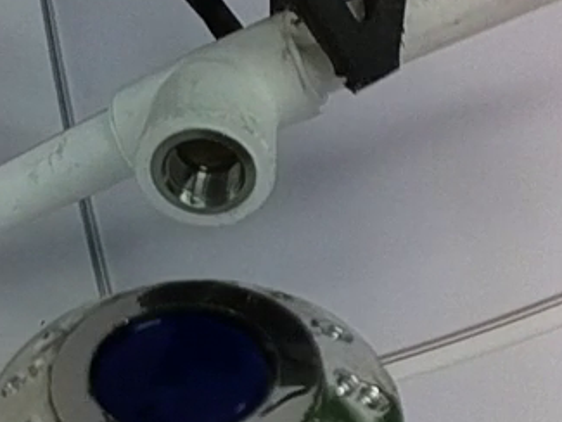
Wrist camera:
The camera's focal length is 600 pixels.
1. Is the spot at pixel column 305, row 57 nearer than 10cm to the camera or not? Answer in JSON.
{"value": false}
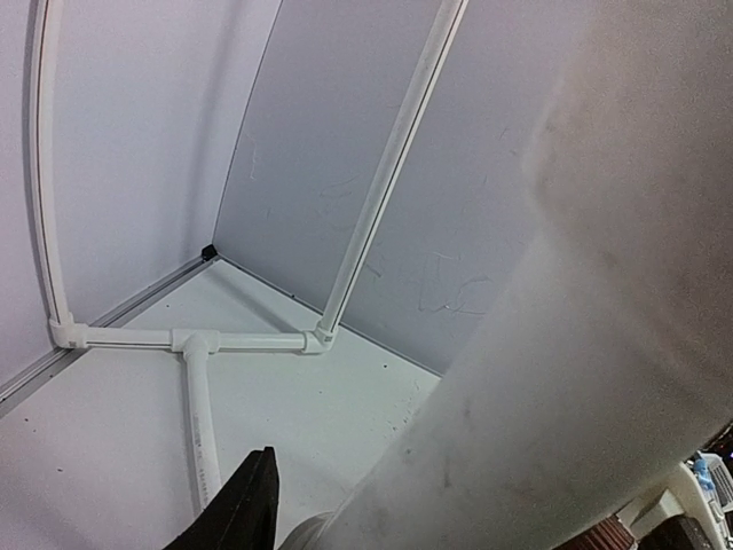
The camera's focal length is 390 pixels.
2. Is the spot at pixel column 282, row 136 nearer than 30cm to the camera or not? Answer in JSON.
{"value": false}
